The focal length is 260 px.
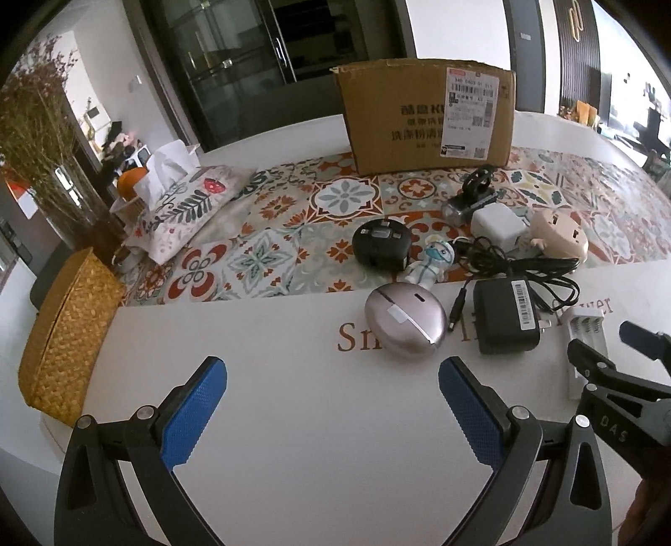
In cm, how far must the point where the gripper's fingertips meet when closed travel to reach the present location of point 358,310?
8.3

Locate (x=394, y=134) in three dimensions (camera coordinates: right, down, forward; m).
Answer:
(0.077, -0.189, 0.278)

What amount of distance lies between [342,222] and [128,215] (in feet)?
1.551

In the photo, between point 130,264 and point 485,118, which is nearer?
point 485,118

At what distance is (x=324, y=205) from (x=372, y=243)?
0.125m

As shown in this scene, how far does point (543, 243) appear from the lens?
6.66 inches

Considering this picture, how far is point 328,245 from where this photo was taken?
0.866 ft

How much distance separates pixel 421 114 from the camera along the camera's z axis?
24.9cm

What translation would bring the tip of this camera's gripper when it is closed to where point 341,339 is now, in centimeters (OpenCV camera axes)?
(0.7, 0.7, 6.7)

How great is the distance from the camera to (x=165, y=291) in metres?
0.288

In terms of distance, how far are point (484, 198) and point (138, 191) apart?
443mm

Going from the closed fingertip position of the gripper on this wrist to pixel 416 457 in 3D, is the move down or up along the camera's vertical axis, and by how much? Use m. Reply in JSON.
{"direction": "down", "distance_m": 0.075}

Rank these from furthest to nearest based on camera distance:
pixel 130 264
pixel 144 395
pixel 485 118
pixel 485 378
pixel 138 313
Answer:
pixel 130 264 > pixel 138 313 > pixel 485 118 > pixel 144 395 > pixel 485 378

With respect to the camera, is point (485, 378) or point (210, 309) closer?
point (485, 378)

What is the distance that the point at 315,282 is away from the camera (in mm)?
237

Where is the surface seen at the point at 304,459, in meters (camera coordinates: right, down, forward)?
(-0.019, 0.118, 0.147)

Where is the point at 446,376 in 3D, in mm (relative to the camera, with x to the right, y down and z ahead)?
(51, 40, 102)

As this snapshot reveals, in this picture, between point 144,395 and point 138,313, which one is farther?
point 138,313

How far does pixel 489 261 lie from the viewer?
0.639 feet

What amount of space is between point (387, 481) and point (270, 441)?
0.284ft

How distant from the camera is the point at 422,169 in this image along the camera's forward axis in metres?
0.317

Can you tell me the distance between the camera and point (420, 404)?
153 mm

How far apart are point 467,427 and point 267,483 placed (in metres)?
0.144

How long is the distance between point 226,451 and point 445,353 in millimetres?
182

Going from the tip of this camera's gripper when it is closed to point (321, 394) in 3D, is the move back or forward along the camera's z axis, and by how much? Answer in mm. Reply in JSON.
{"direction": "forward", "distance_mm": 44}

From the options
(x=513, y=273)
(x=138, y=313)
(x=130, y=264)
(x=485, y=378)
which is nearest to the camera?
(x=485, y=378)

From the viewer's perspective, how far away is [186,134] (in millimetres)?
1339
